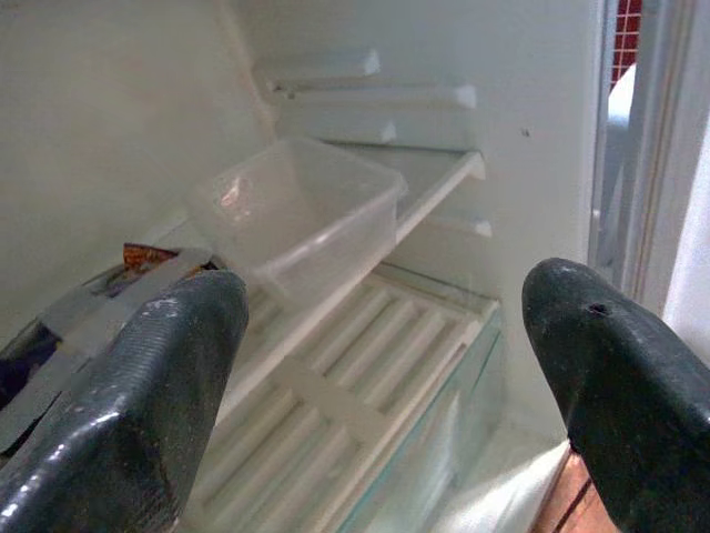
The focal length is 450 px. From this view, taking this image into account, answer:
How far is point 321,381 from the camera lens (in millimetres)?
406

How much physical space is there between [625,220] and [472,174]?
117 mm

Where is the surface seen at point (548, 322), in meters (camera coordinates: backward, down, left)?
(-0.087, 0.011, -0.037)

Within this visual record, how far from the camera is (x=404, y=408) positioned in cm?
37.2

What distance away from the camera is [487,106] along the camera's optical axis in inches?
12.64

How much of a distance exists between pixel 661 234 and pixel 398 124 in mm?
214

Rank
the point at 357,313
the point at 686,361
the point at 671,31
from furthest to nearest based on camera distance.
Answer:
the point at 357,313 → the point at 671,31 → the point at 686,361

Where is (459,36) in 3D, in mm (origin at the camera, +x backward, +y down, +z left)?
(-299, -153, -68)

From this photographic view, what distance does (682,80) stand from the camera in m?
0.24

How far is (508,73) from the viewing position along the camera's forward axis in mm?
296

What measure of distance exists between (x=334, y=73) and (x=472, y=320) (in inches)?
10.09

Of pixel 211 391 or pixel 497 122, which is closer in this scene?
pixel 211 391

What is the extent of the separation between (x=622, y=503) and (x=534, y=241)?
334 mm

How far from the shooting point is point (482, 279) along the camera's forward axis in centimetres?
45.1

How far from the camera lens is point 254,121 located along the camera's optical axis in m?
0.48

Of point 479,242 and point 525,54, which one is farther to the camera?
point 479,242

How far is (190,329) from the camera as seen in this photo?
72mm

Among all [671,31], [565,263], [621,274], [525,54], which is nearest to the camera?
[565,263]

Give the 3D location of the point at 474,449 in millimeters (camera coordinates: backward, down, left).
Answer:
(-534, 219, -138)

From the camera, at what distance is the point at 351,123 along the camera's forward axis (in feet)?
1.36

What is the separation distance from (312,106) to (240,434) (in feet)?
1.01

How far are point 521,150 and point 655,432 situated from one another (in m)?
0.30
